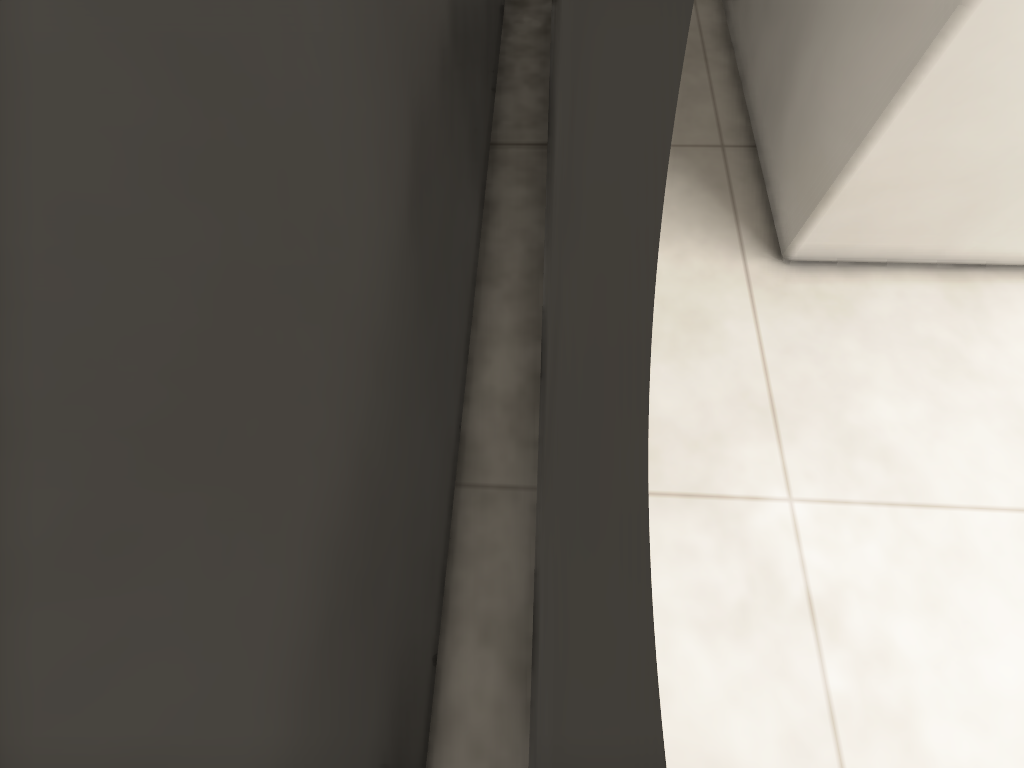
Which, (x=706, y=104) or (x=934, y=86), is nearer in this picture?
(x=934, y=86)

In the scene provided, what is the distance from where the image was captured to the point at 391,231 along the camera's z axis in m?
0.309

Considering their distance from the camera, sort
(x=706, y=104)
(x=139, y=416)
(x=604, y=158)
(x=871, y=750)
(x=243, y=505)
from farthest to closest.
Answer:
(x=706, y=104) > (x=871, y=750) > (x=243, y=505) > (x=139, y=416) > (x=604, y=158)

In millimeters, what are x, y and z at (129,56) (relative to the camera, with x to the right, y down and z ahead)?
(-88, -75, 111)

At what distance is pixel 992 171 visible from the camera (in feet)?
1.838

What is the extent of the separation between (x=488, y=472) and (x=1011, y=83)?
0.663m

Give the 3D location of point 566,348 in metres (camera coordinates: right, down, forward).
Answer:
(0.009, -0.006, 0.076)

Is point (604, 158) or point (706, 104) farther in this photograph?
point (706, 104)

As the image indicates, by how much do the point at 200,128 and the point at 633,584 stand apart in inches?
6.55

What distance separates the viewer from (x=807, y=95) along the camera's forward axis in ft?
2.169

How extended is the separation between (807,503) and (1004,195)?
0.446m

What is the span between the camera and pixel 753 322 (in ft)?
2.227

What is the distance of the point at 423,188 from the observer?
1.272 feet

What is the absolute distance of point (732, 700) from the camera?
490mm

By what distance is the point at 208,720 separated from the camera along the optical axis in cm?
14.7

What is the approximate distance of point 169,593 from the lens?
129mm

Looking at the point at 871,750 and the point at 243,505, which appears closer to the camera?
the point at 243,505

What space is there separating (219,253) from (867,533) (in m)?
0.674

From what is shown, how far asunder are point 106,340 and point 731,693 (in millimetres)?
592

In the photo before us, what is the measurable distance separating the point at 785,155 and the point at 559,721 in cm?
85.3

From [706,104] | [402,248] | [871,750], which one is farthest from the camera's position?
[706,104]

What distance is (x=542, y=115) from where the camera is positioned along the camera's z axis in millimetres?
879

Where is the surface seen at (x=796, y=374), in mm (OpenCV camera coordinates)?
(376, -13, 642)
